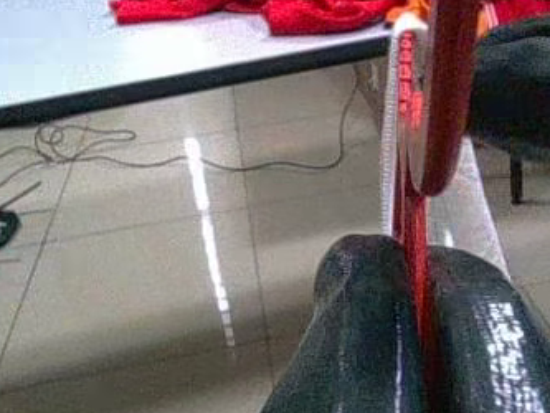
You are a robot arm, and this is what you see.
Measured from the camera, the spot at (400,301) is 7 cm away.
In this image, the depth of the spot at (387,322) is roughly 7 cm.
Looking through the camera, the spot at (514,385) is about 6 cm away.
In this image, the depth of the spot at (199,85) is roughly 70 cm.
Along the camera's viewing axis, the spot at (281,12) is 75 cm out.
